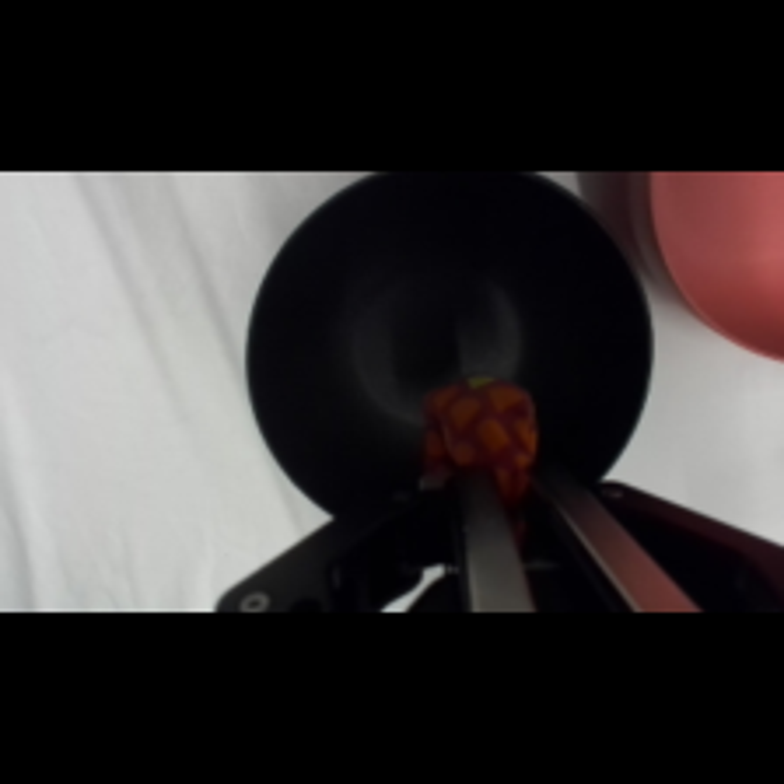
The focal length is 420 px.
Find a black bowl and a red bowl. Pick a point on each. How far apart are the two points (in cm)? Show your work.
Black bowl: pixel (376, 334), depth: about 23.9 cm
Red bowl: pixel (722, 246), depth: about 21.7 cm
Gap in the image plane: about 18.4 cm
Depth gap = 23.9 - 21.7 = 2.2 cm
Distance = sqrt(gap in the image plane^2 + depth gap^2) = sqrt(18.4^2 + 2.2^2) = 18.5 cm
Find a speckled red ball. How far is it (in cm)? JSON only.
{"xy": [481, 432], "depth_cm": 12.3}
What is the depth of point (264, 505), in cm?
27.7
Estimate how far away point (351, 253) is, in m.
0.205
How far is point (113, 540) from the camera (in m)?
0.291
